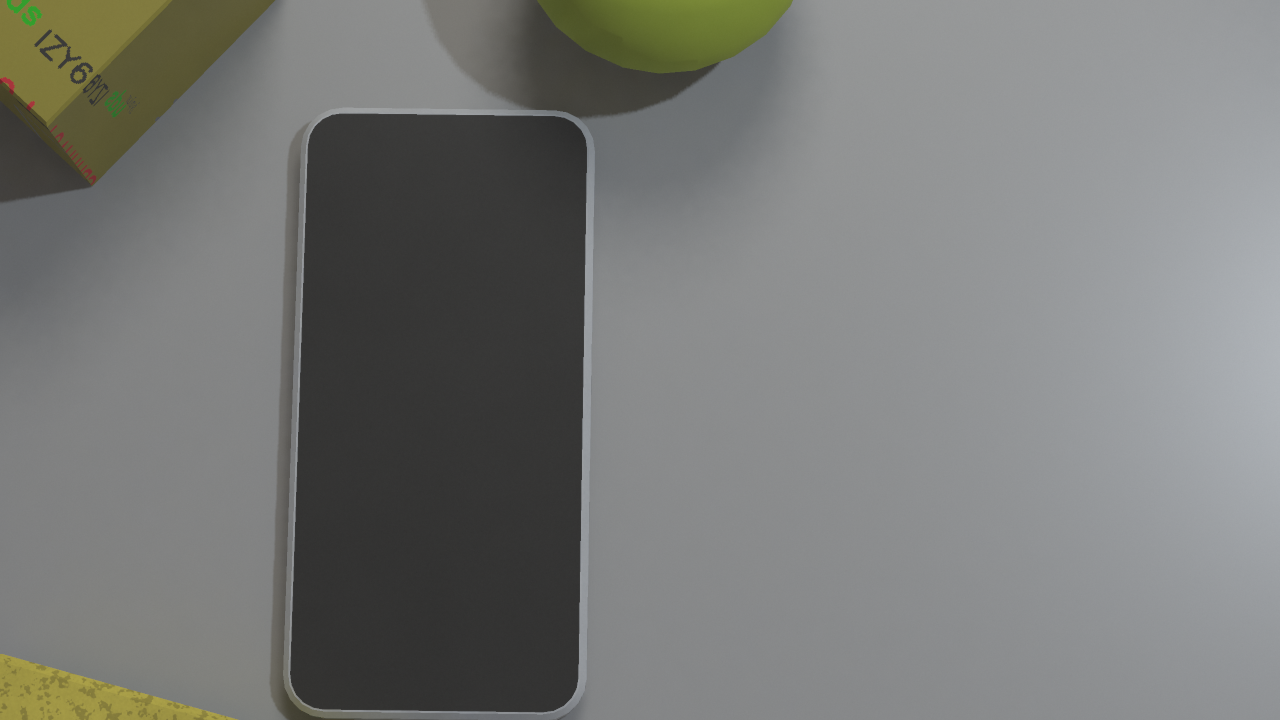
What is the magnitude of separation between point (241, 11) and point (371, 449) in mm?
121

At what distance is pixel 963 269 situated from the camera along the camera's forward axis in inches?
30.77

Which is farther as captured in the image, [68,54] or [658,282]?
[658,282]

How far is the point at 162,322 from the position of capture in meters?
0.778

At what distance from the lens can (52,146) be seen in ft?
2.542

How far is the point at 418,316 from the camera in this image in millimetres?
771

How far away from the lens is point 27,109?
0.726 meters

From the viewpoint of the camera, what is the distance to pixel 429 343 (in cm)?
76.9

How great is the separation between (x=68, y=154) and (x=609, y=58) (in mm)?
140

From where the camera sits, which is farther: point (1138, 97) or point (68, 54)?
point (1138, 97)

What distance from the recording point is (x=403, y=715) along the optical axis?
29.65 inches

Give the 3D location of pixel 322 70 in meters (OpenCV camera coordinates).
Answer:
(-0.085, -0.077, 0.791)

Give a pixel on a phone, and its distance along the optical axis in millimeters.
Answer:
[441,416], 766 millimeters

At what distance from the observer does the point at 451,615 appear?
757 millimetres

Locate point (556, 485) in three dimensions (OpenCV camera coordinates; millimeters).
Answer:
(-22, 32, 763)

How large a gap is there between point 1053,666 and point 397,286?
0.197 metres
